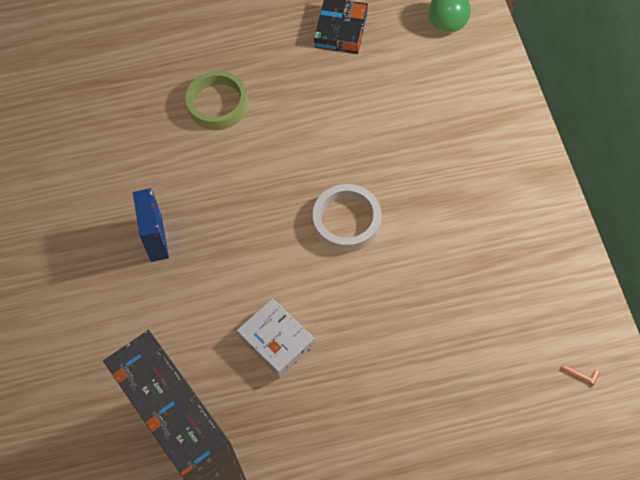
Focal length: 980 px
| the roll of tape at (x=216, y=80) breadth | 0.09 metres |
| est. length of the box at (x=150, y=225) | 0.10 metres |
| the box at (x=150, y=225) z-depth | 1.33 metres |
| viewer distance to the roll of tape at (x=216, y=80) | 1.52 metres |
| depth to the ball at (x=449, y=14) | 1.51 metres |
